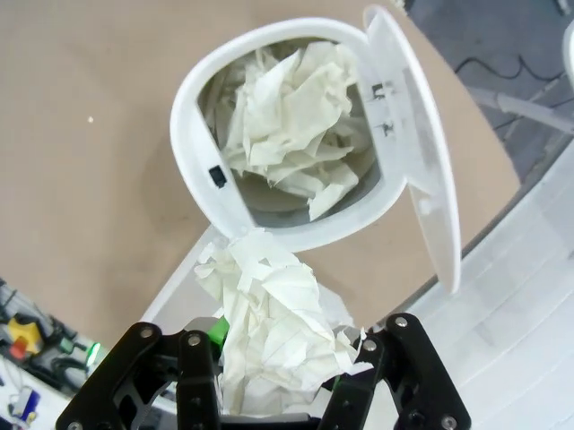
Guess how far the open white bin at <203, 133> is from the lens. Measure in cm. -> Around 17.3 centimeters.
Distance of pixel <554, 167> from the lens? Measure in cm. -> Around 124.3 centimeters.
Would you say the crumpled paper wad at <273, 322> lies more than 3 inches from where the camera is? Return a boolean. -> True
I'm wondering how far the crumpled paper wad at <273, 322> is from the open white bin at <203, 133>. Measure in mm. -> Around 114 millimeters.
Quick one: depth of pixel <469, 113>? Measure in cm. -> Around 30.6 centimeters.
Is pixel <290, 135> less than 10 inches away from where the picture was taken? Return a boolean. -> True
